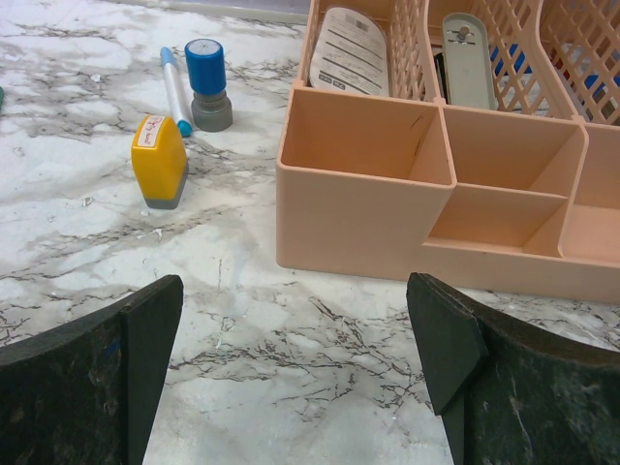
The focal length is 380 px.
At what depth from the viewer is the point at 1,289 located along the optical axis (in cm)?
21.9

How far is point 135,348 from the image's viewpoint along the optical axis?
107mm

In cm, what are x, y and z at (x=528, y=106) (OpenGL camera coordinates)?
(15.1, 8.9, -26.3)

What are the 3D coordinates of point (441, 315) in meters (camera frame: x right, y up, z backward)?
(0.038, -0.024, -0.112)

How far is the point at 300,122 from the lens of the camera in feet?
0.717

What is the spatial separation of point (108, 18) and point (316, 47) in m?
0.247

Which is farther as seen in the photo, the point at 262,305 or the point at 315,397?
the point at 262,305

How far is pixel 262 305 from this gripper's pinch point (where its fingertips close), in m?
0.085

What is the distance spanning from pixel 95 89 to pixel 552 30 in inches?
18.07

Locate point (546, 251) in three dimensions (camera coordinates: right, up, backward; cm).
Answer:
(14.3, -1.1, -23.1)

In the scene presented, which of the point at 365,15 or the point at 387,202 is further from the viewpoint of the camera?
the point at 365,15

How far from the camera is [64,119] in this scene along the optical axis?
0.307 meters

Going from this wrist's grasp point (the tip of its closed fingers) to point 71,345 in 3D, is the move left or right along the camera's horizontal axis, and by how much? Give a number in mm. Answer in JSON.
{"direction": "left", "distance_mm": 44}

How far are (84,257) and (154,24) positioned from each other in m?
0.298

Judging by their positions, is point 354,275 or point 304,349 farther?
point 354,275

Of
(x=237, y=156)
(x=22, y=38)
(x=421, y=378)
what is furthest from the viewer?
(x=22, y=38)

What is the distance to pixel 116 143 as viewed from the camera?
0.296 m

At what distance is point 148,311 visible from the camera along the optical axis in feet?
0.383

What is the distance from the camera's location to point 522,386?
7.1 cm

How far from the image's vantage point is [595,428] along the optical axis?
0.187 ft

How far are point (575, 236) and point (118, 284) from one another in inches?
11.49

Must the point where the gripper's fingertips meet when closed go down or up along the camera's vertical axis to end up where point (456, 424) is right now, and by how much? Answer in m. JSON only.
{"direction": "down", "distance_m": 0.033}

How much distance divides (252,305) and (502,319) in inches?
6.18

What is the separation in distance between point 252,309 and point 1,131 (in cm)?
25.1

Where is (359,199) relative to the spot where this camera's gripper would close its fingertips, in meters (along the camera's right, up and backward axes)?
(0.030, 0.035, -0.035)

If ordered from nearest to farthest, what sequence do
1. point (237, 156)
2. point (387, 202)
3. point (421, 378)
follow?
point (387, 202) < point (421, 378) < point (237, 156)

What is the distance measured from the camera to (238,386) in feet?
0.654
